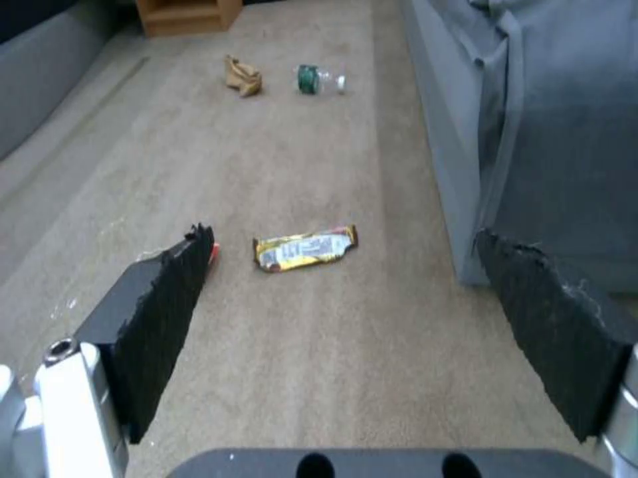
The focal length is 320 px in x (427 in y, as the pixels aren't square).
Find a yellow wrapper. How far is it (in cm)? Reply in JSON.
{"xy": [305, 248], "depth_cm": 62.8}
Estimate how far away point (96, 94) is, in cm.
119.9
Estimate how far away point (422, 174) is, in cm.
74.9
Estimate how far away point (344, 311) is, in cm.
55.0
